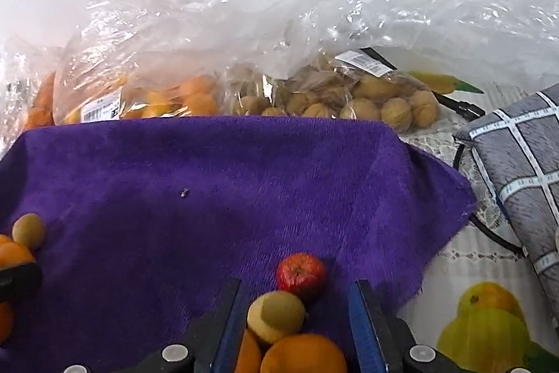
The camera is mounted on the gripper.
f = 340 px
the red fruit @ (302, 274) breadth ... 2 cm.
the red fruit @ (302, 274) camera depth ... 15 cm.
